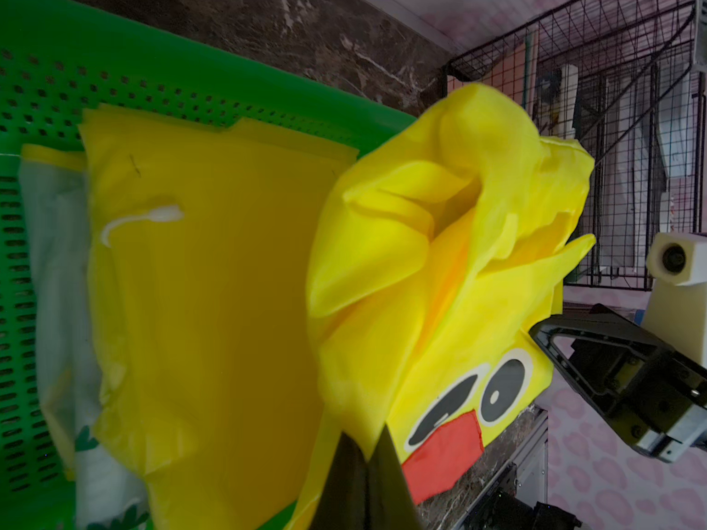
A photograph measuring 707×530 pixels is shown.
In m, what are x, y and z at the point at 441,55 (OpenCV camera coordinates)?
(0.124, -0.275, 0.423)

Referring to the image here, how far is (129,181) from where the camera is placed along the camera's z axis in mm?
163

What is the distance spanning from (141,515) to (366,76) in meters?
0.390

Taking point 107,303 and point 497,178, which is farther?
point 107,303

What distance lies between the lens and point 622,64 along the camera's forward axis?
40.3cm

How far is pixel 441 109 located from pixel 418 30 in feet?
1.310

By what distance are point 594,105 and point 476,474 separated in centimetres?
61.2

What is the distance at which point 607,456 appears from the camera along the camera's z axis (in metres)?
0.734

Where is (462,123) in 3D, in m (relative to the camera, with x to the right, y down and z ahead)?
(0.028, -0.034, 0.077)

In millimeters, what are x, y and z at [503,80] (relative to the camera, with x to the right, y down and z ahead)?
(189, -216, 374)

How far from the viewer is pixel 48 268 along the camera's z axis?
17.6cm

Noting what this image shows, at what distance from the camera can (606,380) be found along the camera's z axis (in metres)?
0.225

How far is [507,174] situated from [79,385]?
21.6cm

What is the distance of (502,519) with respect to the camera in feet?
1.864

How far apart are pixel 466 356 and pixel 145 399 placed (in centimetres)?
15.8

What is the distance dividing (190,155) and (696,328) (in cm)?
35.9

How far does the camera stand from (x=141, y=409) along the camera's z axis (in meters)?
0.161

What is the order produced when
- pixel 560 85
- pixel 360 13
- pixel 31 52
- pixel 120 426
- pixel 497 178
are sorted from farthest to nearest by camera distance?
1. pixel 560 85
2. pixel 360 13
3. pixel 120 426
4. pixel 31 52
5. pixel 497 178

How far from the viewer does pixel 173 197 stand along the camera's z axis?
0.570 feet

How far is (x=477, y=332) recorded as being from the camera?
0.123 meters

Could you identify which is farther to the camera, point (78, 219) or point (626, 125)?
point (626, 125)

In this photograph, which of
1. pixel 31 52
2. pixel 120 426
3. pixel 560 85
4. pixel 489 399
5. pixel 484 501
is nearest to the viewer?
pixel 31 52
